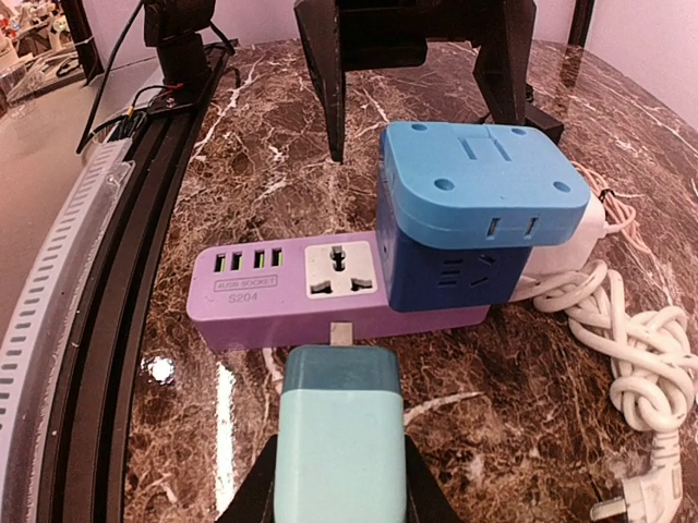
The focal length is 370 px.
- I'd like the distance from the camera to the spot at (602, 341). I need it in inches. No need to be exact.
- 6 in.
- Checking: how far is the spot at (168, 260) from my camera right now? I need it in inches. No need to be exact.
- 9 in.
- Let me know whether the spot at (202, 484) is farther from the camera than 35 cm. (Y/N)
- N.
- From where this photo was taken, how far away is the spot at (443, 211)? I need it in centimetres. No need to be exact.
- 10 cm.
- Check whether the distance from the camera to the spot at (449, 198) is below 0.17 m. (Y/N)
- Y.
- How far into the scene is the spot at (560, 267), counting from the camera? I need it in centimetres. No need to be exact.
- 15 cm.
